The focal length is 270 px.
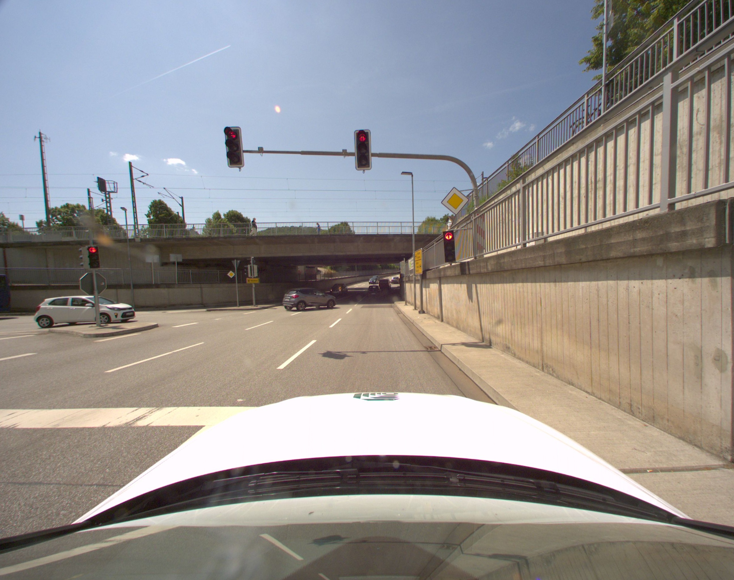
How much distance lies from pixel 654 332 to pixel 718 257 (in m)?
0.81

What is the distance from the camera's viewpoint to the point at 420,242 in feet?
99.3

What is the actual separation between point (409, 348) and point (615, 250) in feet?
16.0

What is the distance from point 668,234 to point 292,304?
17959 millimetres

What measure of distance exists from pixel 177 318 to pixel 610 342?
1912 cm

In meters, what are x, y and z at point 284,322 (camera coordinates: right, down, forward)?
(-4.20, 1.59, 13.13)

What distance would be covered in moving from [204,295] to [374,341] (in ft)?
79.9

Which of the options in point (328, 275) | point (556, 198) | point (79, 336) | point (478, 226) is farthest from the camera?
point (328, 275)

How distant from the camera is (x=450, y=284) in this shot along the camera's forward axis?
957cm

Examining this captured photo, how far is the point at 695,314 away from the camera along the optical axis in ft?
7.34

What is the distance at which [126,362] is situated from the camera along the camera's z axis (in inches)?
231

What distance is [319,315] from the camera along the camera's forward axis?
52.3 feet

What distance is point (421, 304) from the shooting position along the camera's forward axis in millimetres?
14742

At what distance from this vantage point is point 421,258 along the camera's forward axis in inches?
539

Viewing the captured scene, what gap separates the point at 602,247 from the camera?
9.73 ft

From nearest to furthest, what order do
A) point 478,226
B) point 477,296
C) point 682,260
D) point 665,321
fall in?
point 682,260, point 665,321, point 477,296, point 478,226

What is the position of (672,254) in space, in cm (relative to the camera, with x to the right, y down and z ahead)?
(259, -29, 237)

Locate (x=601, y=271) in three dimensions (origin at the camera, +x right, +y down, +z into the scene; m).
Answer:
(2.62, -0.20, 3.14)

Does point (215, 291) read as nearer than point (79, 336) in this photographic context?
No

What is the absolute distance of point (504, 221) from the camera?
566 cm

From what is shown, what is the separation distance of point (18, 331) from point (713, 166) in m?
21.6

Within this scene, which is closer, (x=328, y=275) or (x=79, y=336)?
(x=79, y=336)

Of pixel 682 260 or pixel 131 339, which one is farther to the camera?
pixel 131 339
